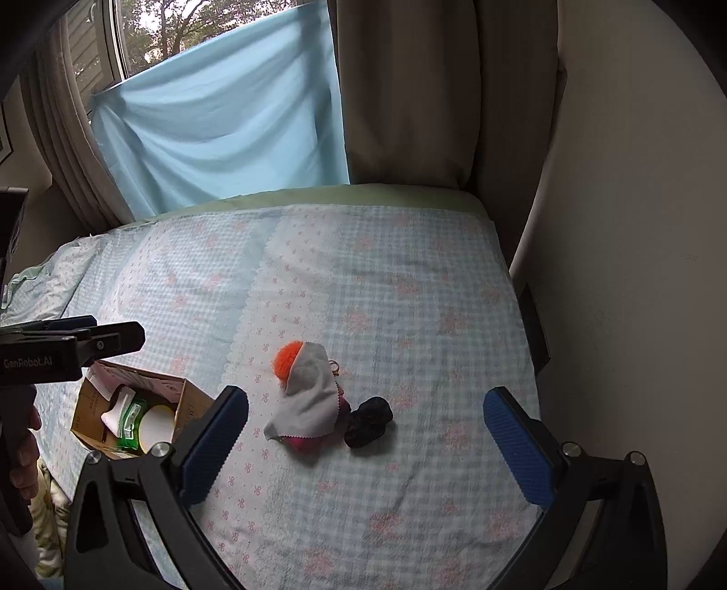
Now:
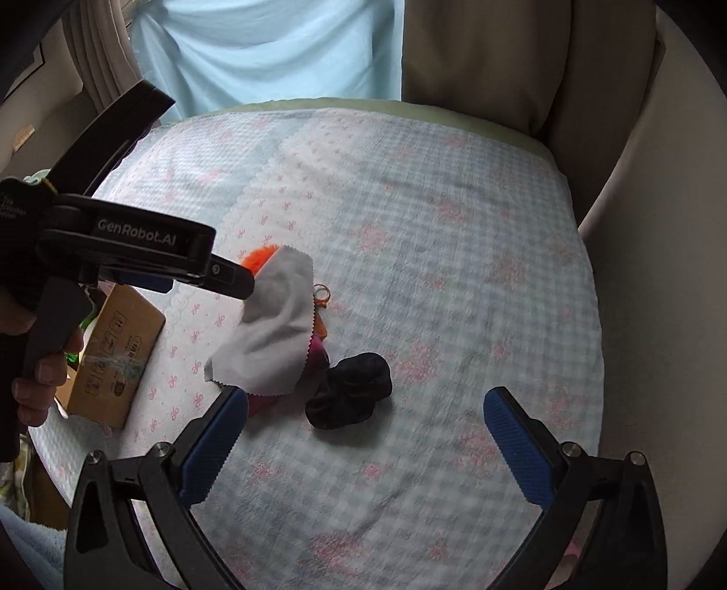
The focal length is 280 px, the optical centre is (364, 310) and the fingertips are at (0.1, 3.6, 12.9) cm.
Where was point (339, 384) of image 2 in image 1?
[362, 418]
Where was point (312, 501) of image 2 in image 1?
[362, 495]
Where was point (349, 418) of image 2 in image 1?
[372, 437]
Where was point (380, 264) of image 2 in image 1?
[366, 338]
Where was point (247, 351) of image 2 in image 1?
[299, 413]
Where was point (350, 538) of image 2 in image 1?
[391, 512]
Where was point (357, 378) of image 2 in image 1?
[372, 412]
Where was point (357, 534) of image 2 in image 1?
[395, 508]
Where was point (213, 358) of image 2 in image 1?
[274, 422]
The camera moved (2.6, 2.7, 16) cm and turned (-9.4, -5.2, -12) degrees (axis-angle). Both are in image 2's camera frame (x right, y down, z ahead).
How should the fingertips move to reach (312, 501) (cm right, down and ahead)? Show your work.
In image 1: (362, 495)
Lens distortion: too large to triangulate
Depth ≈ 20.1 cm
Right of the camera ≈ -4.5 cm
Down from the camera ≈ 16.8 cm
From the fingertips = (right, down, depth) − fingertips = (-4.5, 16.8, 20.1) − (0.1, 3.6, 12.9) = (-4.6, 13.2, 7.2) cm
Would the fingertips close on that exact spot? no
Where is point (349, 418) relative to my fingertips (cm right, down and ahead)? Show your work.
In image 1: (372, 437)
Lens distortion: too large to triangulate
Depth ≈ 21.1 cm
Right of the camera ≈ -1.1 cm
Down from the camera ≈ 8.6 cm
From the fingertips = (right, down, depth) − fingertips = (-1.1, 8.6, 21.1) − (0.1, 3.6, 12.9) = (-1.2, 5.0, 8.2) cm
Would the fingertips close on that exact spot? no
